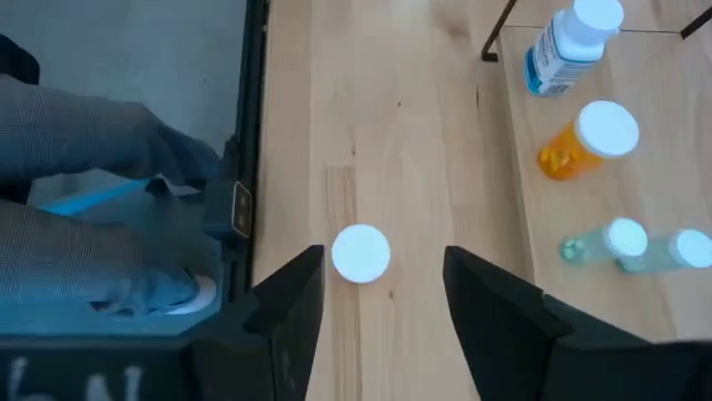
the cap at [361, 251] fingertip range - 17.1 centimeters.
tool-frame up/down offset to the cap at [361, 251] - Down 8.0 centimeters.
